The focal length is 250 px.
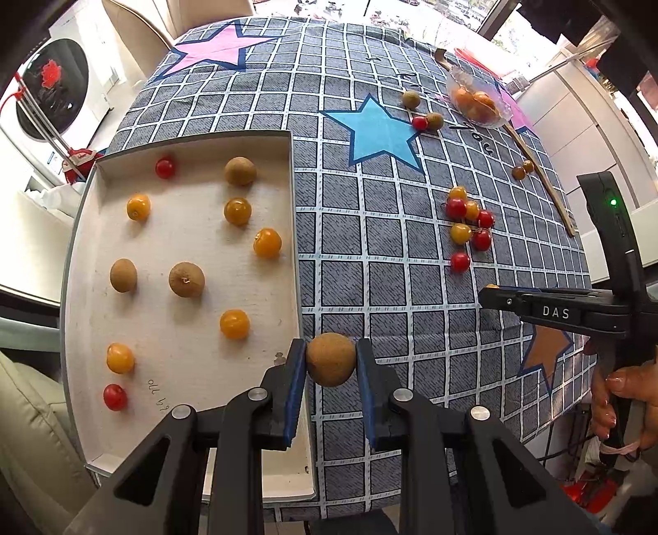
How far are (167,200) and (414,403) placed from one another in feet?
0.785

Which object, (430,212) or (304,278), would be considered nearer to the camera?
(304,278)

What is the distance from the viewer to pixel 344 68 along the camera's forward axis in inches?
10.95

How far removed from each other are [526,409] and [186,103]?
0.558 meters

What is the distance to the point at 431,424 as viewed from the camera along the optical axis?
0.204 ft

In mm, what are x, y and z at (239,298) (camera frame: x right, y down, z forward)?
(-69, 13, 184)

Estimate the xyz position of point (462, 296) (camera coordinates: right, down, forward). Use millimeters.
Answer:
(128, 16, 223)

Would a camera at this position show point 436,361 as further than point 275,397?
Yes

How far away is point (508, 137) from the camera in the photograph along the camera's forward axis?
32.2 cm

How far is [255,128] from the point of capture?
0.738ft

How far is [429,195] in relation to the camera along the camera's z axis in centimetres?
24.4

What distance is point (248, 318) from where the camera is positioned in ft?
0.573

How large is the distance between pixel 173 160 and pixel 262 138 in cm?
9.2

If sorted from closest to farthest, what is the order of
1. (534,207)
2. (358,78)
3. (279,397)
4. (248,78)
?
1. (279,397)
2. (248,78)
3. (358,78)
4. (534,207)

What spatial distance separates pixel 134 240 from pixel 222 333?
0.398ft

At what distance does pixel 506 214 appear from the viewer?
0.869 feet

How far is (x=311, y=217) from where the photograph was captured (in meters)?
0.212

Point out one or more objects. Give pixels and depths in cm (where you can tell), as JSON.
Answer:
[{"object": "brown longan", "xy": [331, 358], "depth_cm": 10.8}, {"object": "white tray", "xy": [185, 231], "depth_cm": 18.6}, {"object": "clear bowl", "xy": [479, 101]}, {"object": "wooden stick", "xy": [539, 173]}, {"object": "red tomato", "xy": [419, 124], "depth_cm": 25.7}]
